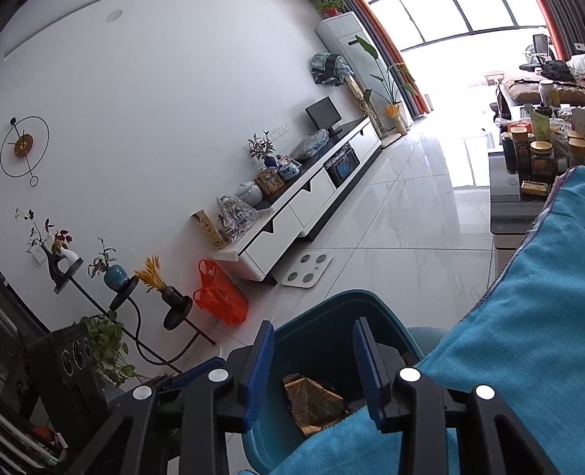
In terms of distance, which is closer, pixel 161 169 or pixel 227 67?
pixel 161 169

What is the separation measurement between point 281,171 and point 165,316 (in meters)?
1.310

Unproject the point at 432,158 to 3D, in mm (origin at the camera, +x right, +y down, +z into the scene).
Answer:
(1191, -719, 1947)

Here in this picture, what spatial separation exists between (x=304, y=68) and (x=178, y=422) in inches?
120.09

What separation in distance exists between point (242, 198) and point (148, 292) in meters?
0.903

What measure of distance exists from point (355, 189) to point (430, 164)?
696mm

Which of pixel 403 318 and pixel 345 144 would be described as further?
pixel 345 144

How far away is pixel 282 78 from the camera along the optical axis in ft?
7.273

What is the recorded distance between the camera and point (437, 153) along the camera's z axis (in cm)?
196.7

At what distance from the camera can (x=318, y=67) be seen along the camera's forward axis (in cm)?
246.5

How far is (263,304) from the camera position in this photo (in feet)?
5.236

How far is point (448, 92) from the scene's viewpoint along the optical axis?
318.2 centimetres

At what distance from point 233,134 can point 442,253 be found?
1.669 metres

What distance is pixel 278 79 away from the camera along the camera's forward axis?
85.76 inches

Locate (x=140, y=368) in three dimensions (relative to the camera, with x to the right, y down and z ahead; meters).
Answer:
(-1.003, 0.805, 1.306)

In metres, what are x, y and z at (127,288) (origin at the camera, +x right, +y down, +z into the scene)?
(-0.865, 0.239, 1.128)

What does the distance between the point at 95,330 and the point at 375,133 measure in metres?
2.965

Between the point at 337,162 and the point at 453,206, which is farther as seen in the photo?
the point at 337,162

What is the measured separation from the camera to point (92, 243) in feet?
4.024

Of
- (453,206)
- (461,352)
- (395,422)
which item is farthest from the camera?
(453,206)

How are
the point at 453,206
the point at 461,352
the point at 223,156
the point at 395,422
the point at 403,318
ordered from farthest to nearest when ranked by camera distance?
the point at 223,156 → the point at 453,206 → the point at 403,318 → the point at 461,352 → the point at 395,422

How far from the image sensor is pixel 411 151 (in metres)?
2.269

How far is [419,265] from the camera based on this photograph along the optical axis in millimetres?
1144
